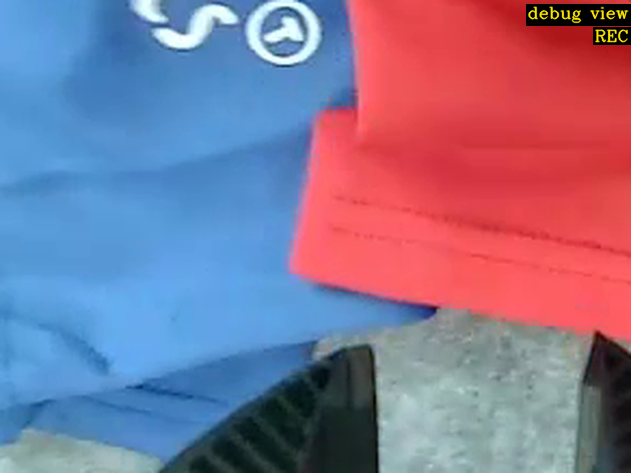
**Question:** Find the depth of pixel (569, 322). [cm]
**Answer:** I'd estimate 18.8 centimetres.

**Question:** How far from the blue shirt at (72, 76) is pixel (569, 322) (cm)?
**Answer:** Roughly 10.4 centimetres.

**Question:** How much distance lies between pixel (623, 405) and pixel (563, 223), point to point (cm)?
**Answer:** Around 7.2 centimetres.

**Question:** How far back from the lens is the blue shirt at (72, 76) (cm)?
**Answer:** Roughly 18.1 centimetres.

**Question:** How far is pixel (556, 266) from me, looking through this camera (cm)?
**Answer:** Maybe 18.6 centimetres.

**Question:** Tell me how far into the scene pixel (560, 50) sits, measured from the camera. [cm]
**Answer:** Maybe 16.2 centimetres.

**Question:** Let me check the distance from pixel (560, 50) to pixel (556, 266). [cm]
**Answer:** About 4.5 centimetres apart.

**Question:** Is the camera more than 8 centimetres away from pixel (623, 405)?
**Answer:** Yes.

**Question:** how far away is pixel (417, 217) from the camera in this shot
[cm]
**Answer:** 18.6 centimetres.

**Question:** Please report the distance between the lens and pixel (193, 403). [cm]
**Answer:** Estimated at 21.9 centimetres.

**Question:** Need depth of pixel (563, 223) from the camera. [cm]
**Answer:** It's about 18.3 centimetres away.

